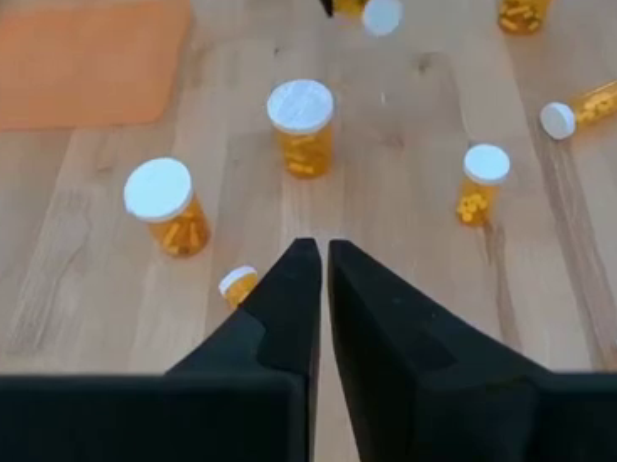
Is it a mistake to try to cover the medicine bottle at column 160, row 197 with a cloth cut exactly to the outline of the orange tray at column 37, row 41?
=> No
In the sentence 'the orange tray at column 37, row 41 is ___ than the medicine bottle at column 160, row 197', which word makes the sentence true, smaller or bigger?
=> Bigger
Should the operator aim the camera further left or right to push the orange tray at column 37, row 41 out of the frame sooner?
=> Right
